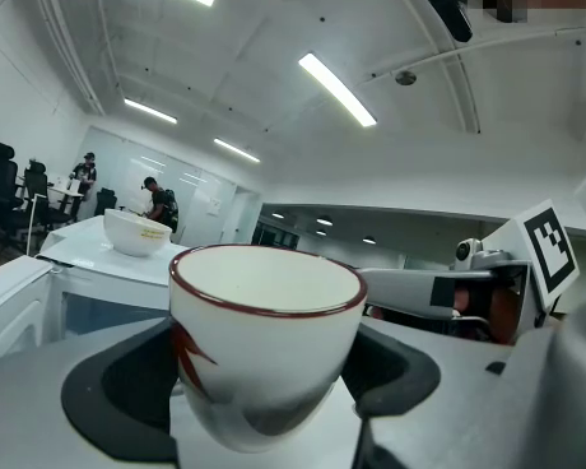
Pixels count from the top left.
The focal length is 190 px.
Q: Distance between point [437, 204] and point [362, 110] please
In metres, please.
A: 1.66
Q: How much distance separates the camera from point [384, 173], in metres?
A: 3.15
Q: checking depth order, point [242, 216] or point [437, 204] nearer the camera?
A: point [437, 204]
